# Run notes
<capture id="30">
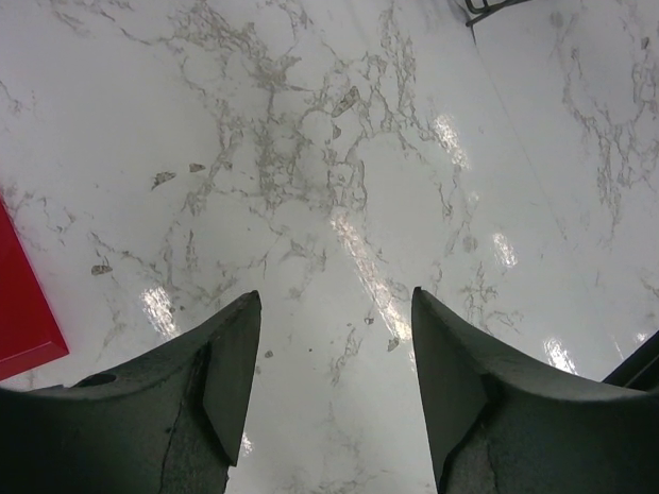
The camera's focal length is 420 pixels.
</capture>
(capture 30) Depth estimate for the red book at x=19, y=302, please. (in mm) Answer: 223 mm
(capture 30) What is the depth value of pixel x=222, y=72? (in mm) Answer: 255 mm
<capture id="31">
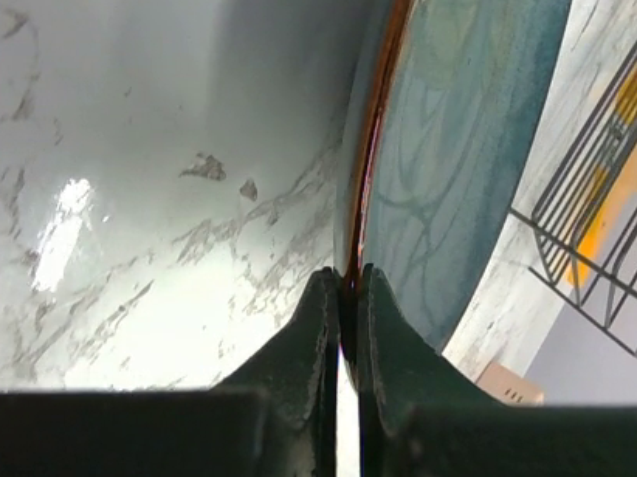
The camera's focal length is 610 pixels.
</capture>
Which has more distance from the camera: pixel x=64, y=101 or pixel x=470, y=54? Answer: pixel x=470, y=54
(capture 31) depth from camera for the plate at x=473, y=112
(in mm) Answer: 217 mm
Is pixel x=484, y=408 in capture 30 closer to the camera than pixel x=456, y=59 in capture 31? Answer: yes
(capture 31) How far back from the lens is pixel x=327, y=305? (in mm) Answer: 116 mm
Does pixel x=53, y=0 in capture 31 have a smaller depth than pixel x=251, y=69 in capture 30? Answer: yes
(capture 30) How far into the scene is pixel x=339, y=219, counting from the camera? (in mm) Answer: 277 mm
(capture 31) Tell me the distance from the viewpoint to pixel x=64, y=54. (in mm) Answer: 116 mm
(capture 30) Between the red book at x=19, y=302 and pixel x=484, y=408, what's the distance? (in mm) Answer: 245 mm
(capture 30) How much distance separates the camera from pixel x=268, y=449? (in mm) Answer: 267 mm
